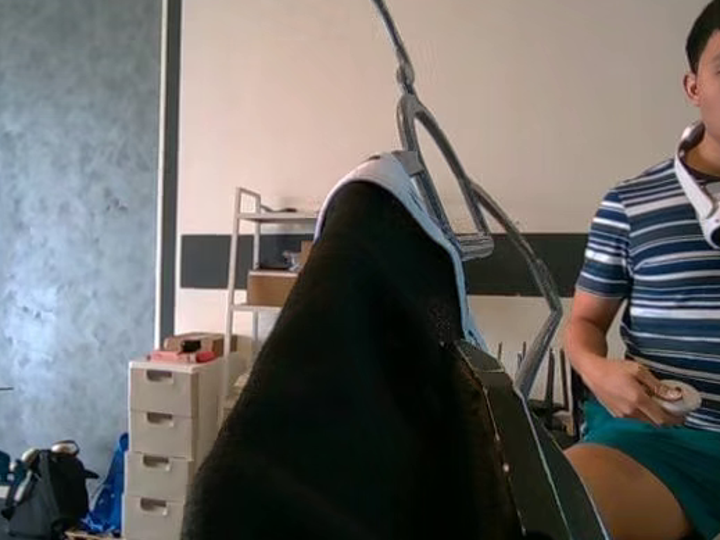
The difference in camera distance, the spot at pixel (593, 332) minus the spot at pixel (537, 476), is 1047mm.
The range from the camera to the small controller at pixel (672, 396) is 902mm.
Ranking the spot at pixel (325, 310) and the spot at pixel (630, 179) by depth, the farther comes out as the spot at pixel (630, 179).
Depth comparison of the spot at pixel (527, 437) and the spot at pixel (699, 363): the farther is the spot at pixel (699, 363).
From the lens, the spot at pixel (713, 179) is about 989mm away.
From the spot at pixel (699, 363) to the small controller at pixel (672, 396) it is 172mm.
